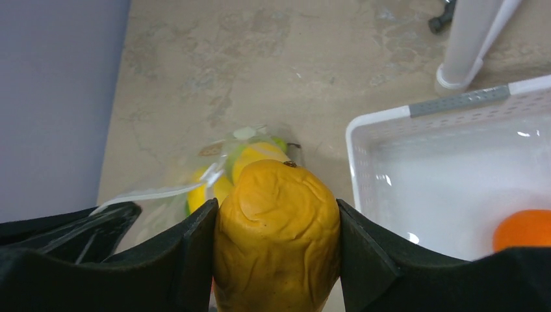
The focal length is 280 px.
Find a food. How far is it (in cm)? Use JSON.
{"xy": [523, 230], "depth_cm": 24.5}
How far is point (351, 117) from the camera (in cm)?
37.9
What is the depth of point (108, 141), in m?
0.598
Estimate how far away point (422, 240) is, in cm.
33.0
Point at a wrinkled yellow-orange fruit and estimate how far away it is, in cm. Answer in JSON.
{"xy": [278, 219], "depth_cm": 11.2}
